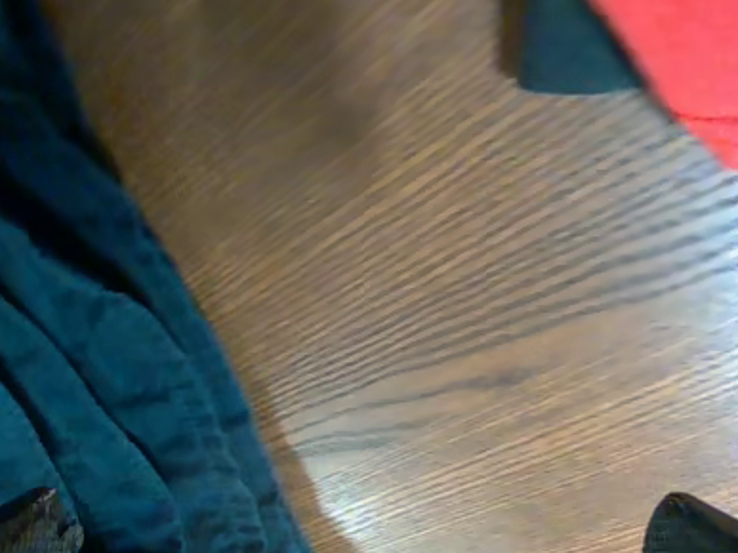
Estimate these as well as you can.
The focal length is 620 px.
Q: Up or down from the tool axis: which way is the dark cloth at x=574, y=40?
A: Up
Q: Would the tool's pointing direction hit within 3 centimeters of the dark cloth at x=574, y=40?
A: No
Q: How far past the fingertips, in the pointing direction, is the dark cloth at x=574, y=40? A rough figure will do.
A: 7 centimeters
